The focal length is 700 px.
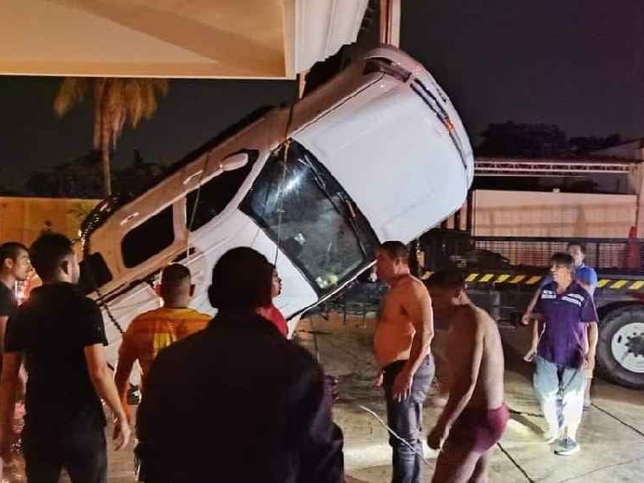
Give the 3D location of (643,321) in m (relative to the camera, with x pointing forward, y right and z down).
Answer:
(7.71, 3.48, 0.87)

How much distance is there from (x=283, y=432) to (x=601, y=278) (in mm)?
6737

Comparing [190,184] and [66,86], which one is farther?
[66,86]

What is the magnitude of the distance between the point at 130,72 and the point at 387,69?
7.88ft

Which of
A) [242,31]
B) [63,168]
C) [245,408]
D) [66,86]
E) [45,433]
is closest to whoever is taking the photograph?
[245,408]

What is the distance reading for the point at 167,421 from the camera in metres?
1.94

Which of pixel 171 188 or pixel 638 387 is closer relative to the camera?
pixel 171 188

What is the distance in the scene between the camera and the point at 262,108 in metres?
6.04

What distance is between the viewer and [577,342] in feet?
18.9

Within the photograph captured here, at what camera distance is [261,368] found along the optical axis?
1.85m

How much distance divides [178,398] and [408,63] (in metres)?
4.33

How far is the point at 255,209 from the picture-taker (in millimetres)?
5419

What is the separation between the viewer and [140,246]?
5.52 metres

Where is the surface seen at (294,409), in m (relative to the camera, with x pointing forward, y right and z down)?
(1.85, -0.07, 0.45)

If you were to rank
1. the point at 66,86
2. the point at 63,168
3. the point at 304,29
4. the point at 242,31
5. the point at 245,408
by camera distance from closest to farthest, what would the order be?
the point at 245,408 → the point at 304,29 → the point at 242,31 → the point at 66,86 → the point at 63,168

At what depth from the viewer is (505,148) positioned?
90.6ft

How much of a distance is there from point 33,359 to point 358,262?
127 inches

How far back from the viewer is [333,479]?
6.13ft

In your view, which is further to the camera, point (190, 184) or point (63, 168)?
point (63, 168)

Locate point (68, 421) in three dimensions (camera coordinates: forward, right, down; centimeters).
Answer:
(300, -111, 79)

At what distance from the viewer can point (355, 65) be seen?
568 centimetres

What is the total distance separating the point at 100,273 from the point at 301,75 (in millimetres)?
2976

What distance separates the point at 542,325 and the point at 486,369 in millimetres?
2813
